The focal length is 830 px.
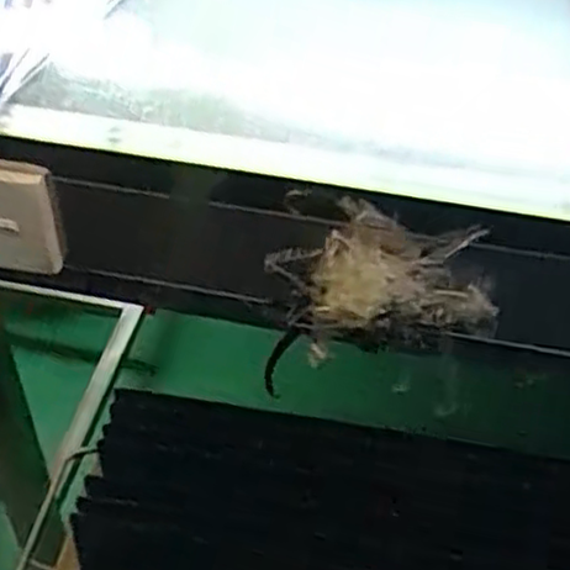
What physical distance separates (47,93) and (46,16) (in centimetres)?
79.5

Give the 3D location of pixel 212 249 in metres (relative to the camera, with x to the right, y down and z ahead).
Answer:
(-0.052, -0.025, 0.593)

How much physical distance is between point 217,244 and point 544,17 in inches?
16.93

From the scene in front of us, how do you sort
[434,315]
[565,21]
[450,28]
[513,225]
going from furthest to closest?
[450,28]
[565,21]
[434,315]
[513,225]

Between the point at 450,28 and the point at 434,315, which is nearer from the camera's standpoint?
the point at 434,315

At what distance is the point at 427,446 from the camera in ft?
1.834

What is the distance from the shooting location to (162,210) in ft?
1.891

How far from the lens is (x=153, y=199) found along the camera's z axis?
571mm

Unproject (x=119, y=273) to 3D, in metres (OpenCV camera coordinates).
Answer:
(-0.126, -0.009, 0.627)

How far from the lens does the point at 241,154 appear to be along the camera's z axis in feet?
1.784

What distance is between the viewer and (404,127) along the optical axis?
1.071m

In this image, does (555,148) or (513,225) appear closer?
(513,225)

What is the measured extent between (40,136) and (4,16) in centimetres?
75.0

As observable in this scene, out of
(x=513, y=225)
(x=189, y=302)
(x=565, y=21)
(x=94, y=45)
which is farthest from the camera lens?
(x=94, y=45)

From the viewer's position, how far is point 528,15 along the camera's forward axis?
2.657 feet

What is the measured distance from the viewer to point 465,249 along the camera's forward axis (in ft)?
1.754

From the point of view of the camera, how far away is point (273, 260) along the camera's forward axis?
537 mm

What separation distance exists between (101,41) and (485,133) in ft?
2.083

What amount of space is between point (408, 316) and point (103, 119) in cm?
24.6

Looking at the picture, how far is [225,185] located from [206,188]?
0.014 m

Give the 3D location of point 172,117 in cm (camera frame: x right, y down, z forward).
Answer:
(-8.0, -11.8, 57.8)

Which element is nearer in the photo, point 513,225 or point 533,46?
point 513,225

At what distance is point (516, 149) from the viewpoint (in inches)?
39.27
